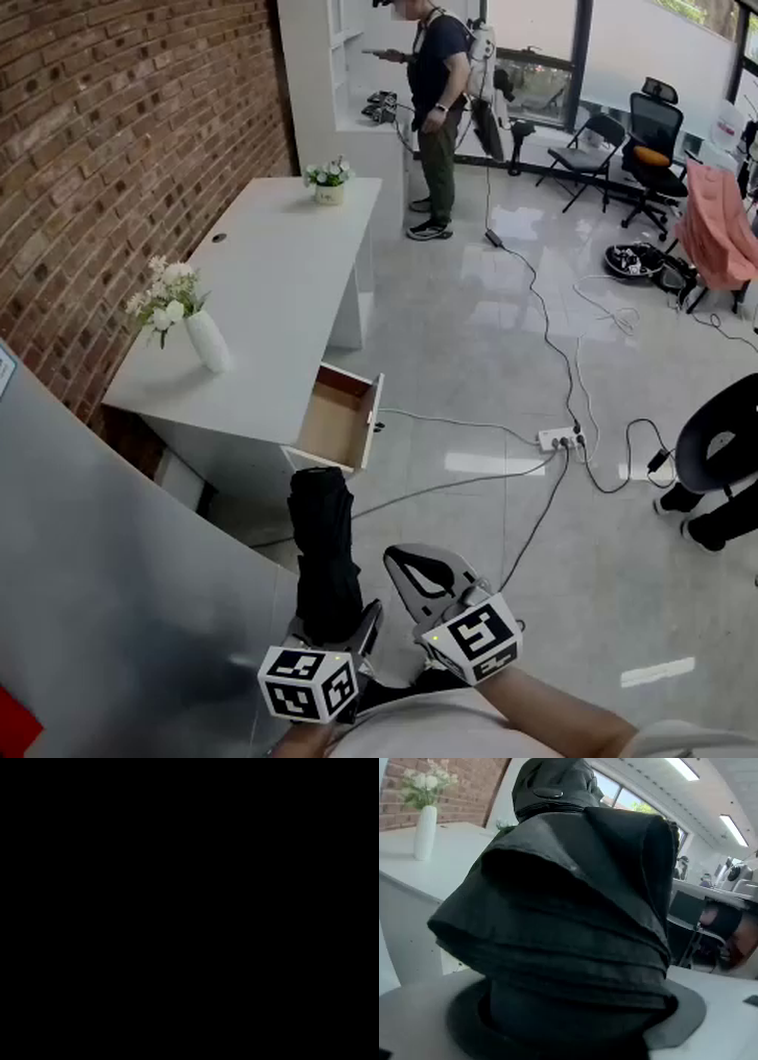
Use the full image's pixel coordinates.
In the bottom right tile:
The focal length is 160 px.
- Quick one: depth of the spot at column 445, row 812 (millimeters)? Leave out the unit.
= 892
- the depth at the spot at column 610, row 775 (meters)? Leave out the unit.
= 2.683
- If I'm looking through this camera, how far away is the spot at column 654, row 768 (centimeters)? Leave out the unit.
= 212.4
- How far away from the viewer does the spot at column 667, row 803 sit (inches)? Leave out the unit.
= 115.0
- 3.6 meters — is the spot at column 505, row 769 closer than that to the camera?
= Yes
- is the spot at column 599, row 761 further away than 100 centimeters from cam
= Yes
